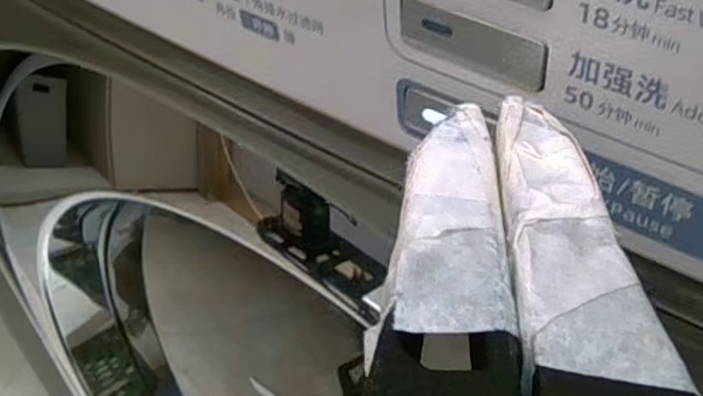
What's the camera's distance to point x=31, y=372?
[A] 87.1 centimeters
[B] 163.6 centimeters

A

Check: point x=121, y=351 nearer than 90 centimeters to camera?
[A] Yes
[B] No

A

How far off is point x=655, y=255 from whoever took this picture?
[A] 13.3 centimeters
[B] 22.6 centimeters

A

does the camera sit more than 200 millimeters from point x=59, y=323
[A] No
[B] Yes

B

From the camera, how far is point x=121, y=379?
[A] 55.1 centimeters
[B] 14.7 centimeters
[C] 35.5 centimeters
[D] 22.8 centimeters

A

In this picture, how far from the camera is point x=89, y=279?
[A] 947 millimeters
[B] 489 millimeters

B

